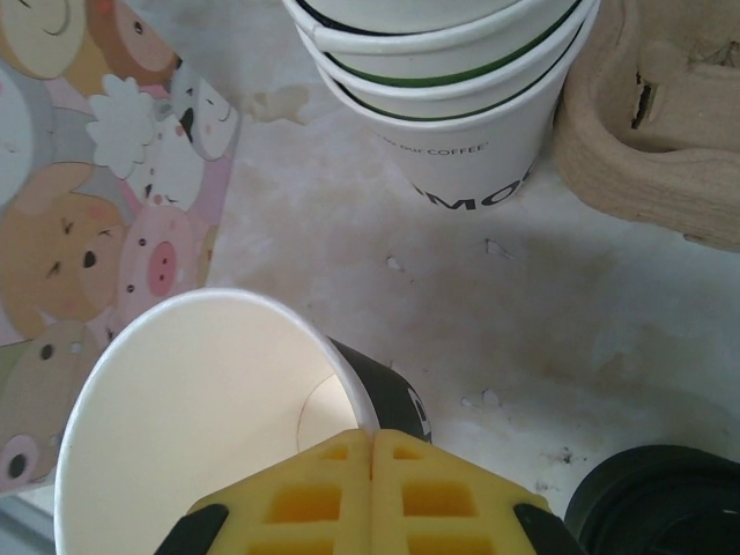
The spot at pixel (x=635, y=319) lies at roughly 8.0 inches from the camera.
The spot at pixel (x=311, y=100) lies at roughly 10.9 inches from the camera.
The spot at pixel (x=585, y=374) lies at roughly 8.0 inches from the camera.
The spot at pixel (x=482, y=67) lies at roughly 4.4 inches from the camera.
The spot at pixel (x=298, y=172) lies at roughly 10.5 inches from the camera.
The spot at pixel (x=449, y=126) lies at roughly 5.1 inches from the camera.
